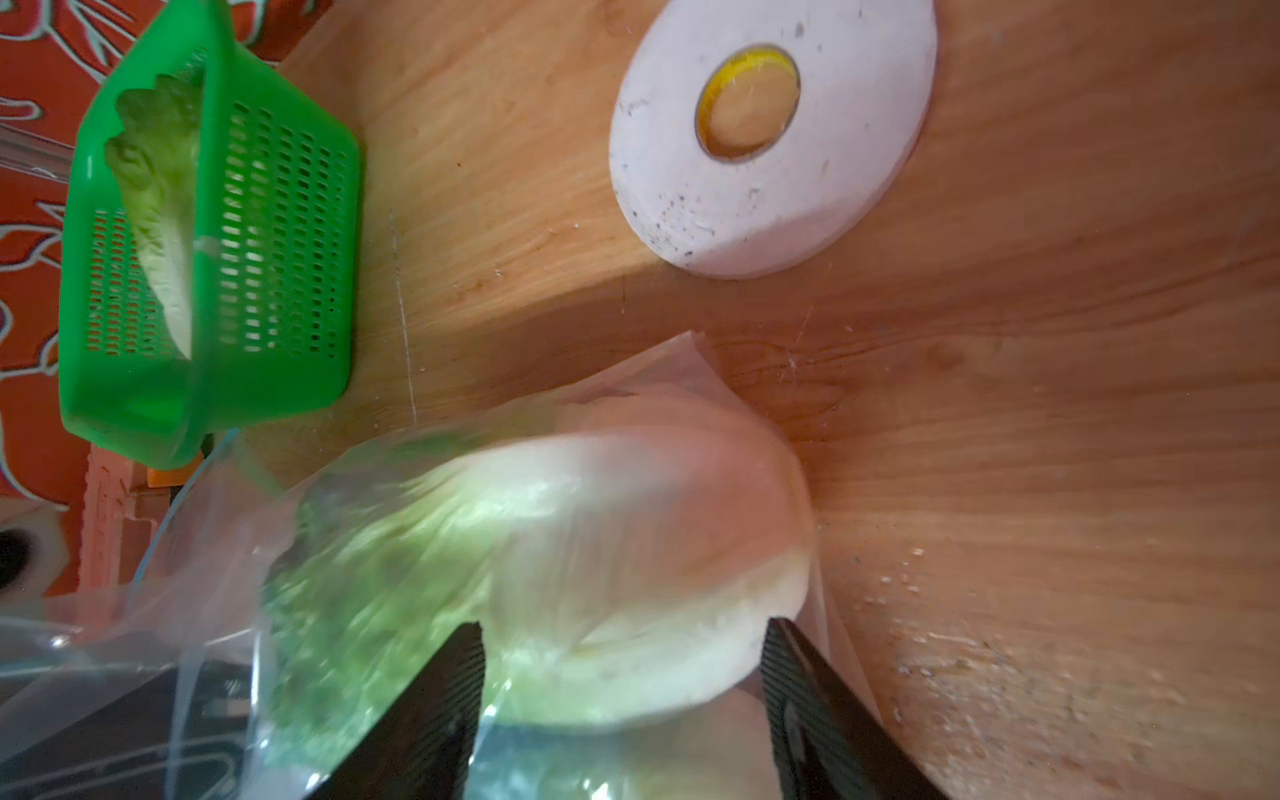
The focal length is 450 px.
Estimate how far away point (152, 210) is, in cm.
29.7
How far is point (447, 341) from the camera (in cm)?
27.9
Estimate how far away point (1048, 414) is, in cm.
13.0
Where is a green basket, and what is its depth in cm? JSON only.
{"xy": [277, 179], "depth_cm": 27.6}
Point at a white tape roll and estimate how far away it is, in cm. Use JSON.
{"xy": [740, 218], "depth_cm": 17.3}
